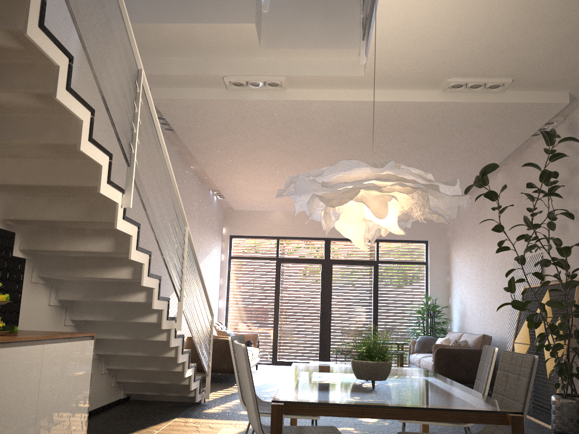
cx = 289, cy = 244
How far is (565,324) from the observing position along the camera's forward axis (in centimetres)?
477

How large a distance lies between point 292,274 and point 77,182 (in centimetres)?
858

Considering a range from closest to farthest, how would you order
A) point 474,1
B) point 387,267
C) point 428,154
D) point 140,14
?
1. point 474,1
2. point 140,14
3. point 428,154
4. point 387,267

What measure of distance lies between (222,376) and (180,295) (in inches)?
174

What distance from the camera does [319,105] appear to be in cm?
563

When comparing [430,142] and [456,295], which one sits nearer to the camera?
[430,142]

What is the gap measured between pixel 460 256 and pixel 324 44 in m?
6.54

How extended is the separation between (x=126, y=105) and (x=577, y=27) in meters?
3.71

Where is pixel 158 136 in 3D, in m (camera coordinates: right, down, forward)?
(-1.03, -0.85, 3.92)

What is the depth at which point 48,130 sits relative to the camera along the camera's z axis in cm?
286

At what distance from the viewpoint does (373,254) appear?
11.5 metres

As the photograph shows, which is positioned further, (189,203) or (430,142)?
(189,203)

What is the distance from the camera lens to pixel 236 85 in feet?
17.8

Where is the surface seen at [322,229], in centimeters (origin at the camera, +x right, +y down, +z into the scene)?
(74, -34, 1146)

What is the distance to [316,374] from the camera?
3.05 m

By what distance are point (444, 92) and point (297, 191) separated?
3.32 m

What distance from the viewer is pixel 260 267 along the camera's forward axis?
11.6 meters

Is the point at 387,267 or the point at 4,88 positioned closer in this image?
the point at 4,88

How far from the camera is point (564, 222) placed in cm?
597

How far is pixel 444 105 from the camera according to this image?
5.49m

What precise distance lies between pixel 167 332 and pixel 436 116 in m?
3.82

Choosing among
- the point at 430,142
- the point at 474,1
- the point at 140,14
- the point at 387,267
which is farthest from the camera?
the point at 387,267

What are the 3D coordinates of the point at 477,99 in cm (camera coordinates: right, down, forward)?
(202, -156, 538)
